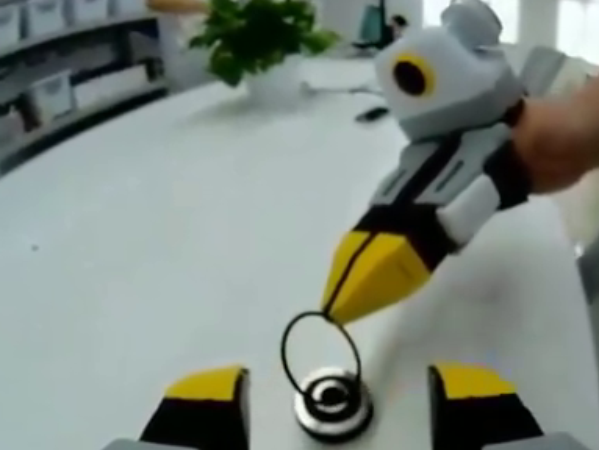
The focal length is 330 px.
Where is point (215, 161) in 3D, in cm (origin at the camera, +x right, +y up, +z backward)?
(-13.3, 9.8, -50.3)

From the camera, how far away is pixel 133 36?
224.7 cm

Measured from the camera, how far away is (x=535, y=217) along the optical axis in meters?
0.302

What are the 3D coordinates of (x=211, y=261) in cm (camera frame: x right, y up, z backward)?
(-8.0, -3.3, -29.4)

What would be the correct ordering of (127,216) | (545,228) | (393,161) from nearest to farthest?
1. (545,228)
2. (127,216)
3. (393,161)

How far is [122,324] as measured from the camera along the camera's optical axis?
0.234 metres

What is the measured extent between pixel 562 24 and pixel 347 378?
5519 millimetres

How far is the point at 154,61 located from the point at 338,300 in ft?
9.834

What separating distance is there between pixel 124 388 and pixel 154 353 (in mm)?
35

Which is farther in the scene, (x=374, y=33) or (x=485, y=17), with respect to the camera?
(x=374, y=33)

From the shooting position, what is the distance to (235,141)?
22.82 inches

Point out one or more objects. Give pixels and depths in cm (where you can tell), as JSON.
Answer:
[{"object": "wheel", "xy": [337, 407], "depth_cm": 15.2}, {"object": "ring", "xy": [319, 349]}]

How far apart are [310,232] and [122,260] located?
0.642 ft

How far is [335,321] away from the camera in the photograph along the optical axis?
147 millimetres

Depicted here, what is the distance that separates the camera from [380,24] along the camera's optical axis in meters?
1.727

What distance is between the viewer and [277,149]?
0.523 metres

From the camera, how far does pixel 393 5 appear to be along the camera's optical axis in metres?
4.229

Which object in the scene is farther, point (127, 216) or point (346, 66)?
point (346, 66)
